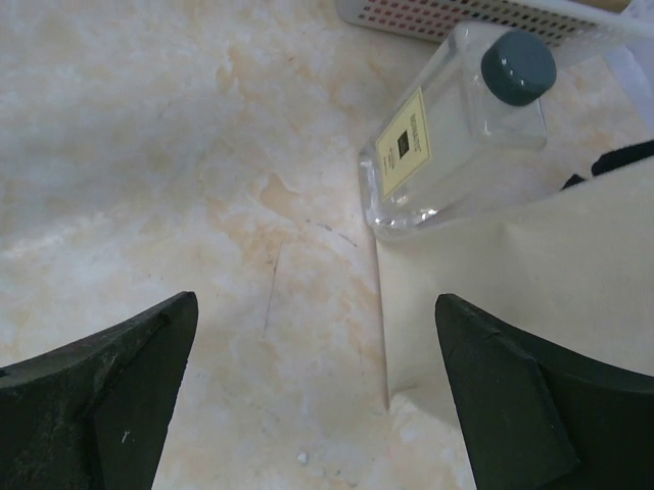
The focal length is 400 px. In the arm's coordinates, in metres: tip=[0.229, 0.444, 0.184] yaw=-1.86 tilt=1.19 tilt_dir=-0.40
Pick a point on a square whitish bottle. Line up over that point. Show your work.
Square whitish bottle: pixel (468, 117)
Going straight down, the gripper lands at: (257, 337)
Gap right in the image ≈ 0.083 m
Gap up in the image ≈ 0.104 m
Image right, in the arm's axes = (cos(yaw), sin(yaw)) = (cos(-1.86), sin(-1.86)) = (-0.285, -0.958)
Image up, in the arm's axes = (-sin(yaw), cos(yaw)) = (0.958, -0.285)
Move = gap right × image right + gap up × image up = 0.083 × (-0.285, -0.958) + 0.104 × (0.958, -0.285) = (0.076, -0.109) m
New position = tip + move = (0.229, 0.444) + (0.076, -0.109) = (0.305, 0.335) m
Distance to move = √(0.076² + (-0.109)²) = 0.133 m
Already lined up (within 0.02 m)? 0.133 ≥ 0.02, so no
